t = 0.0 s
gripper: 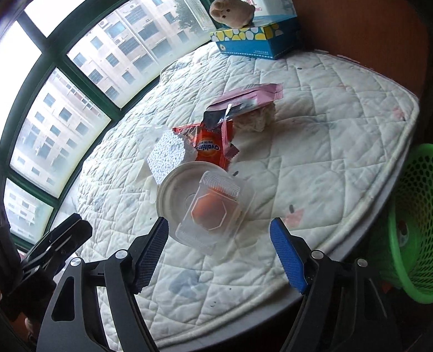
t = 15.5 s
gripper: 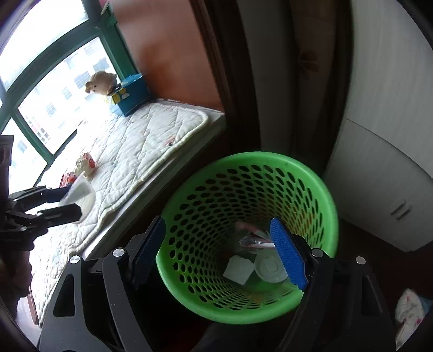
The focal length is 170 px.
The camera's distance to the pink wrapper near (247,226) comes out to 41.1 centimeters.
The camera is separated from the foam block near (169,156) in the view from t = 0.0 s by 21.0 centimeters.
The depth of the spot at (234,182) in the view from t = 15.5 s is 33.7 centimeters.
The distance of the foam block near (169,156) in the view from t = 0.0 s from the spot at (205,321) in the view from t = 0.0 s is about 20.6 centimeters.
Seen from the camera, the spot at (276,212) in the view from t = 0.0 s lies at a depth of 16.8 centimeters.
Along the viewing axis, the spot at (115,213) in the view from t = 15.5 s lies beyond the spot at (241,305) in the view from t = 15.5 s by 4.4 centimeters.
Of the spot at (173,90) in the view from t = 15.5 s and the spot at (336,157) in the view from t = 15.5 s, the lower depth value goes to the spot at (173,90) in the view from t = 15.5 s.
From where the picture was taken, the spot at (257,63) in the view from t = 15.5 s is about 28.4 centimeters away.
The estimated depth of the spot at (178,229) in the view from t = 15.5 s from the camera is 28.4 centimeters.
